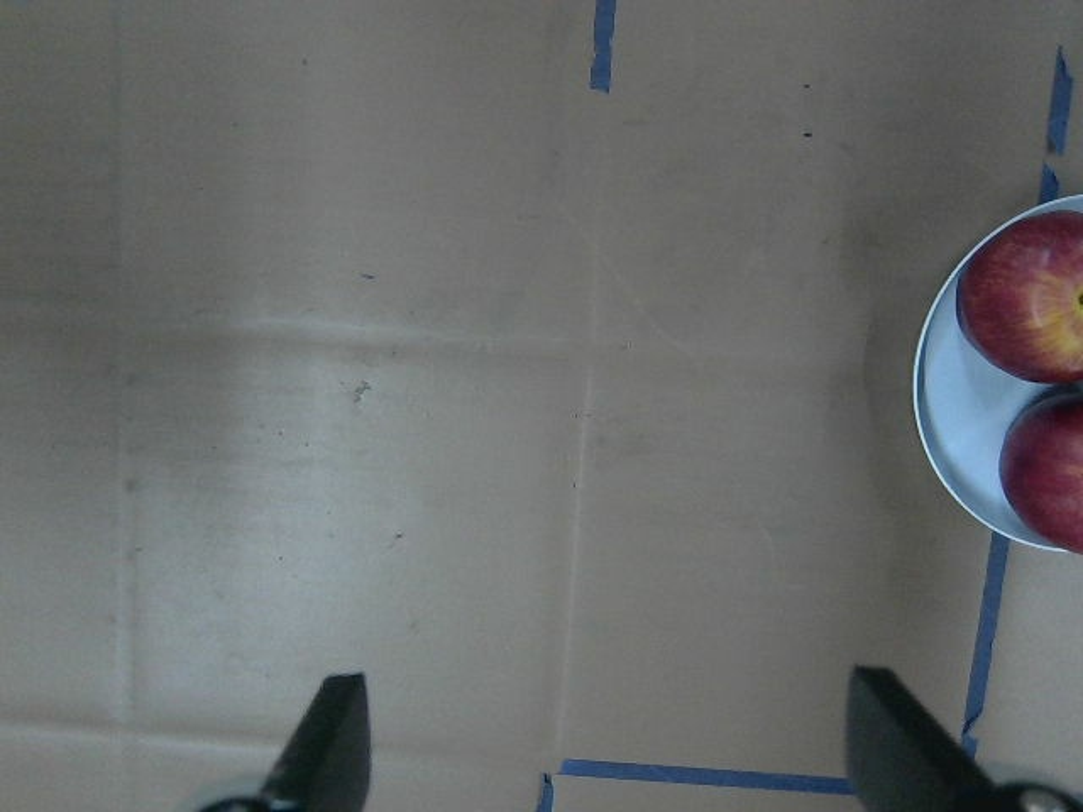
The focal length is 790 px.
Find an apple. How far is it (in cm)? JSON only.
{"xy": [1021, 286], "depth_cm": 34.6}
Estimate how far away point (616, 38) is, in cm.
39.7
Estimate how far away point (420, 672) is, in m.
0.45
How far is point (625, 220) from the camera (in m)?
0.41
